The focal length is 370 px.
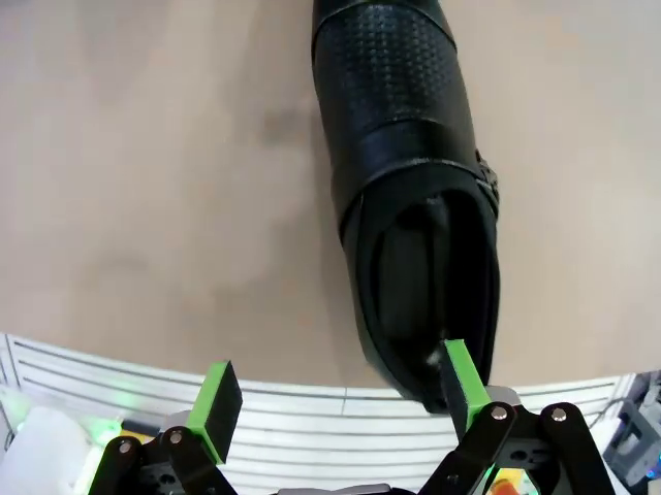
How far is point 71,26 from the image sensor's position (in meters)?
0.176

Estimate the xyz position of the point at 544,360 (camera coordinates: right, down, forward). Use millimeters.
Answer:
(182, 92, 282)

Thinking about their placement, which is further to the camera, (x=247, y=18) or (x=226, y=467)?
(x=226, y=467)

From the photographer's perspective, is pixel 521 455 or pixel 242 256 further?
pixel 242 256

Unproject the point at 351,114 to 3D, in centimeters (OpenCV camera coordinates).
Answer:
(0.7, -6.2, 15.9)

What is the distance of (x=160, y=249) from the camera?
8.93 inches

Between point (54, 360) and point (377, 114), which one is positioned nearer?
point (377, 114)

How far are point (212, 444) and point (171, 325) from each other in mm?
158

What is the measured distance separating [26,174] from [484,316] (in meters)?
0.310

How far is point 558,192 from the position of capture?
9.53 inches

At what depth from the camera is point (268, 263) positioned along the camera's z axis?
23.6 cm

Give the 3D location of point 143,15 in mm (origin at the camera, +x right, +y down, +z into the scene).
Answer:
(-124, -153, 184)

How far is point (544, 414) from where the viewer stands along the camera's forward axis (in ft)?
0.284

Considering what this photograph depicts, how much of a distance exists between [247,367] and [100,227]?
143mm

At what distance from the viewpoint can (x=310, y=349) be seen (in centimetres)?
25.5

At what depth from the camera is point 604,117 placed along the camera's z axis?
22.8 centimetres

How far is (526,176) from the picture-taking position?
0.776ft

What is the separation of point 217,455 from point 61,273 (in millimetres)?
208

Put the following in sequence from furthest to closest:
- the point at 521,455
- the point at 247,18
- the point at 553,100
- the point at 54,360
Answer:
the point at 54,360 > the point at 553,100 > the point at 247,18 > the point at 521,455

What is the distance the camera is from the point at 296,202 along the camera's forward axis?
8.97 inches

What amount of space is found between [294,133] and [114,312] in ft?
0.585

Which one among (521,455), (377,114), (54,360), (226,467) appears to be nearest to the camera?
(521,455)

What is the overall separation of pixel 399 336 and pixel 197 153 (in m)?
0.158
